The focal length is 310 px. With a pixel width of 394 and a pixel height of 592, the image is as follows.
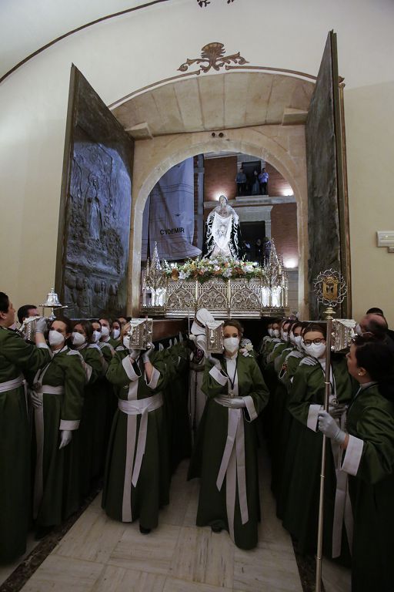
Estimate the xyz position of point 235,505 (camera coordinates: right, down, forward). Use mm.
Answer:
(332, 1785, 2625)

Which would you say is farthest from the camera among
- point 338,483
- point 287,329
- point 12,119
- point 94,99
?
point 12,119

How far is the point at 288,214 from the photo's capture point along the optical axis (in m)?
14.9

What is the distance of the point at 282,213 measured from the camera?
1505cm

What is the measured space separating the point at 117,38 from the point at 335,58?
5050mm

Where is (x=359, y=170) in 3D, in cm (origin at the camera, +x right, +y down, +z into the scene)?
(307, -236, 579)

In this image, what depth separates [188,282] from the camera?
7305 mm

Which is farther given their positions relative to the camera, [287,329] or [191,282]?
[191,282]

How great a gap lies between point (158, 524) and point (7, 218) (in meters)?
6.85

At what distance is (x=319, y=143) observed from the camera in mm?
5762

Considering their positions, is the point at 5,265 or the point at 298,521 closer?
the point at 298,521

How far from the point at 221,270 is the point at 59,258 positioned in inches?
136

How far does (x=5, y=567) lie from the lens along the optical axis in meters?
2.28

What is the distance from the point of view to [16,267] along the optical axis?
668cm

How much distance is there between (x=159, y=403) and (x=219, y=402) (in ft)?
2.04

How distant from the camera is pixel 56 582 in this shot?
2156 mm

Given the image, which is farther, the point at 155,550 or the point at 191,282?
the point at 191,282

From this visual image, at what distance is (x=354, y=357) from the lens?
6.20 ft

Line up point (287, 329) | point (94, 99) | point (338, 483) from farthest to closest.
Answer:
1. point (94, 99)
2. point (287, 329)
3. point (338, 483)

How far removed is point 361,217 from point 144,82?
5.48m

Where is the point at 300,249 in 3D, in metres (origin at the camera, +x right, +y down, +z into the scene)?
(2.41, -1.09, 7.16)

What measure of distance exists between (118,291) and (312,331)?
17.3ft

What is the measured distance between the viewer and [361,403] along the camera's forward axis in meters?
1.93
